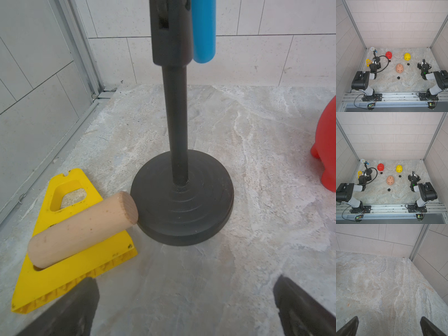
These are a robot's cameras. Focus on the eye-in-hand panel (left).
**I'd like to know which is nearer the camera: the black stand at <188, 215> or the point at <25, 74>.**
Going with the black stand at <188, 215>.

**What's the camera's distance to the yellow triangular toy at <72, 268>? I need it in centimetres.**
Estimated at 15.7 centimetres.

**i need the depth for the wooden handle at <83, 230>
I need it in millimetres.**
155 millimetres from the camera.

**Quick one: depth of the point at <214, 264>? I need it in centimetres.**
It's 15.3 centimetres away.

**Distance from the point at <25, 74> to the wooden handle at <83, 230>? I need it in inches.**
Somewhere around 10.5 inches.

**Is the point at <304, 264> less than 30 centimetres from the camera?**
Yep

